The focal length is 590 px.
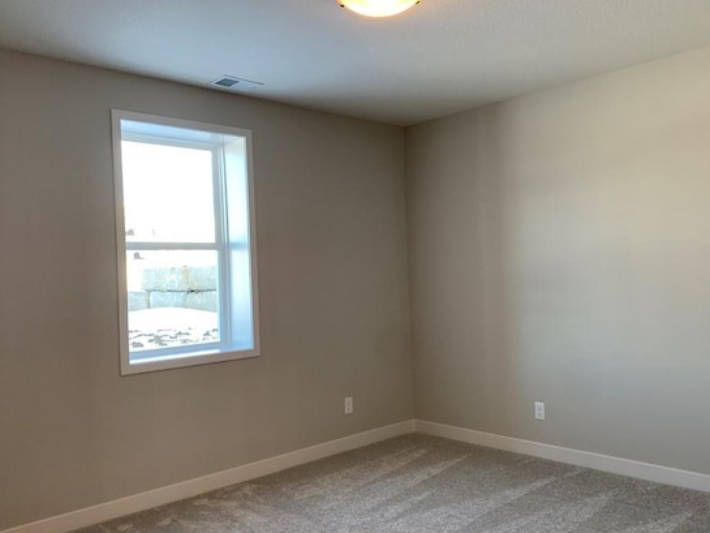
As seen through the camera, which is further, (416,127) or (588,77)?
(416,127)

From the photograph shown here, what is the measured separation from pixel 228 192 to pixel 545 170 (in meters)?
2.10

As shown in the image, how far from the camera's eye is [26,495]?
2.93 meters

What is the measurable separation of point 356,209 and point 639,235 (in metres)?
1.95

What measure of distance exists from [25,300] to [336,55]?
6.61 feet

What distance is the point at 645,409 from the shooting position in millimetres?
3444

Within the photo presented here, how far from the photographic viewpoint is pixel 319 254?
13.8ft

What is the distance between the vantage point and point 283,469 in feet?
12.7

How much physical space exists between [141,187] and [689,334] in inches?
129

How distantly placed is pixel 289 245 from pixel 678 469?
273cm

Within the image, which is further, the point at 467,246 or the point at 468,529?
the point at 467,246

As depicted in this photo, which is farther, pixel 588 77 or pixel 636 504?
pixel 588 77

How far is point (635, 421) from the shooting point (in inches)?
137

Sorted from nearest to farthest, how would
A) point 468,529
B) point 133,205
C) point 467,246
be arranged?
1. point 468,529
2. point 133,205
3. point 467,246

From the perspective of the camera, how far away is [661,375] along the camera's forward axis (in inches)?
133

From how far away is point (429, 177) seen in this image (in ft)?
15.2

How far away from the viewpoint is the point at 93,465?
3.15 meters

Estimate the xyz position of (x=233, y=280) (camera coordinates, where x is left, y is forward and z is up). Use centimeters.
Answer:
(80, 391, -10)

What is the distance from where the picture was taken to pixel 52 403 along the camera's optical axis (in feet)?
9.94

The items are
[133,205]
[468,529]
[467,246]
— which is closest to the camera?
[468,529]

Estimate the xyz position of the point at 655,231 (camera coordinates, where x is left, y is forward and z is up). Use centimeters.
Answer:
(-174, 339, 20)

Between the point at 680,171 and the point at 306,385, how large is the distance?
8.76ft

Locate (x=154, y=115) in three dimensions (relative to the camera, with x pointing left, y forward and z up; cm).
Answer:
(115, 345, 87)
